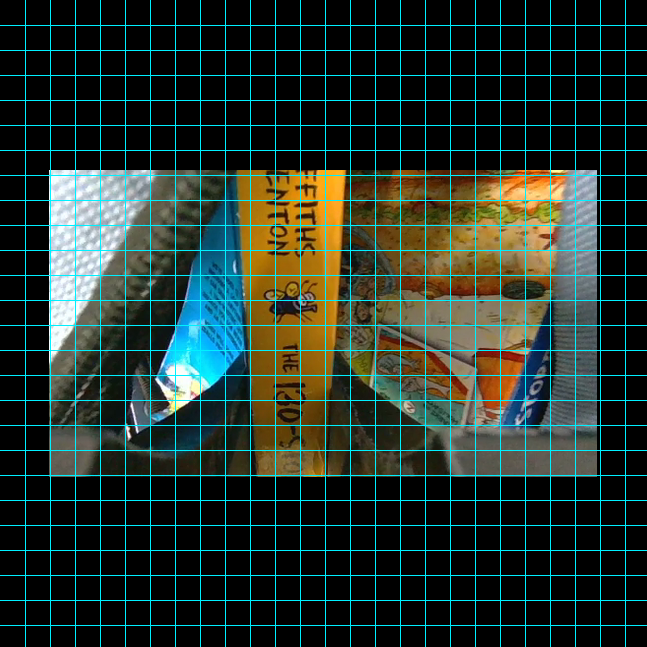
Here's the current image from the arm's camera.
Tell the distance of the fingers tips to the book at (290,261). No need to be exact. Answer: approximately 3 inches
